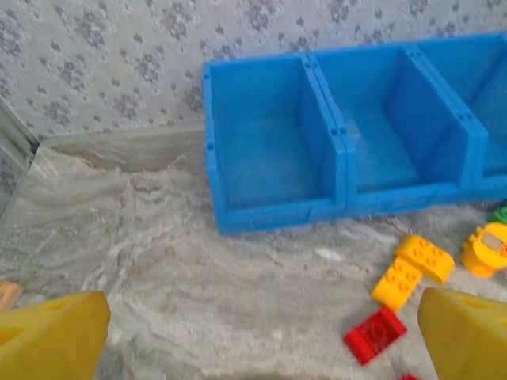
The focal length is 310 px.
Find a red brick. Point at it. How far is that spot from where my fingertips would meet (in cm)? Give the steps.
Where the fingertips would meet: at (261, 307), depth ~ 9.3 cm
Red brick: at (376, 335), depth ~ 31.5 cm
Forward = object depth - fingertip depth = 31.5 - 9.3 = 22.2 cm
Right of the fingertips ~ 12.0 cm
Down from the fingertips ~ 11.3 cm
Distance = sqrt(forward**2 + right**2 + down**2) = sqrt(22.2**2 + 12.0**2 + 11.3**2) = 27.7 cm
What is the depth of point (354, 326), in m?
0.34
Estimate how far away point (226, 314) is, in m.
0.35
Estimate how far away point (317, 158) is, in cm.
42.3
